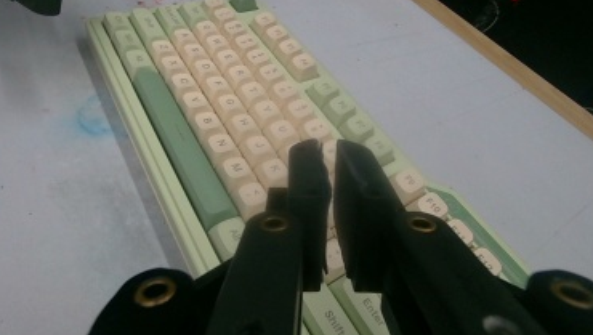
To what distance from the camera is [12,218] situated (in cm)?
17.7

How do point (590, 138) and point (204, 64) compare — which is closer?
point (204, 64)

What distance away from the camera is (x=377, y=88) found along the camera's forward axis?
31.6 centimetres

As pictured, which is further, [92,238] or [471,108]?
[471,108]

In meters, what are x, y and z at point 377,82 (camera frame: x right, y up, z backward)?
(0.075, 0.079, -0.322)

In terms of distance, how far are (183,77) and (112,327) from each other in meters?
0.196

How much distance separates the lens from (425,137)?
0.946 feet

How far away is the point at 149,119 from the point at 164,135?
2.2 centimetres

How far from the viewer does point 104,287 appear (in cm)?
16.7

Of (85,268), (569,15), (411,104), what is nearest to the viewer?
(85,268)

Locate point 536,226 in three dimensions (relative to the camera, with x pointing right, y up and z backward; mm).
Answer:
(176, -43, -253)

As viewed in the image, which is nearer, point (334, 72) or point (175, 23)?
point (175, 23)

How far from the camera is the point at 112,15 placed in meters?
0.250

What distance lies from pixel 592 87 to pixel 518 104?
139.7 cm

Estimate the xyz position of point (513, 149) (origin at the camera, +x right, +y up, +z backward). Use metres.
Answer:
(0.192, 0.016, -0.305)

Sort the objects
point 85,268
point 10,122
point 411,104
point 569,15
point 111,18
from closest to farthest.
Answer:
1. point 85,268
2. point 10,122
3. point 111,18
4. point 411,104
5. point 569,15

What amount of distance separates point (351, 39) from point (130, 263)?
296 mm

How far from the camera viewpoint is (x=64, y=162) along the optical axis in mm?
202

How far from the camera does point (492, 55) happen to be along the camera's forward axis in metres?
0.441

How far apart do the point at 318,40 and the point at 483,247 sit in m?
0.246

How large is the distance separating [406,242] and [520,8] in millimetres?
2006

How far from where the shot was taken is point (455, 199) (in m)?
0.208

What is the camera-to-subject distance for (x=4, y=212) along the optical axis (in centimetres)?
17.8
